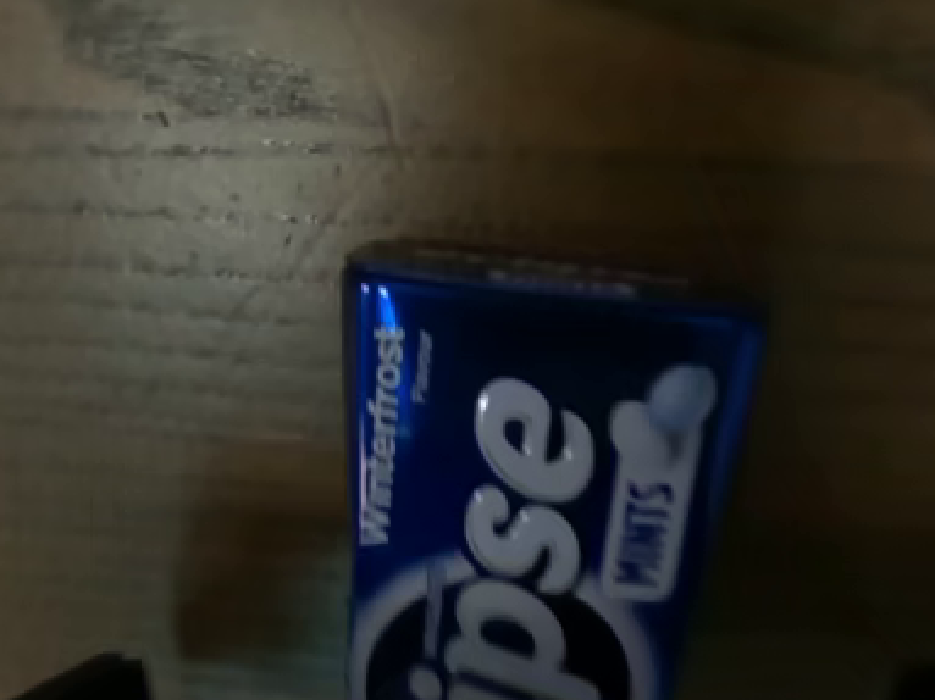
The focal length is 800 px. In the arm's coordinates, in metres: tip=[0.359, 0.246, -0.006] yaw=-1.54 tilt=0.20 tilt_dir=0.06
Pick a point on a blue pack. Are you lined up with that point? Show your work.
Blue pack: at (550, 381)
Going straight down, the gripper lands at: (530, 662)
Error right in the picture ≈ 0.001 m
Error up in the picture ≈ 0.042 m
Picture right, in the arm's axes = (cos(yaw), sin(yaw)) = (cos(-1.54), sin(-1.54)) = (0.031, -1.000)
Picture up, in the arm's axes = (-sin(yaw), cos(yaw)) = (1.000, 0.031)
Move = error right × picture right + error up × picture up = 0.001 × (0.031, -1.000) + 0.042 × (1.000, 0.031) = (0.042, 0.000) m
Target = tip + move = (0.359, 0.246) + (0.042, 0.000) = (0.401, 0.246) m
Length of the move = √(0.042² + 0.000²) = 0.042 m
Lined up (within 0.02 m)? 0.042 ≥ 0.02, so no
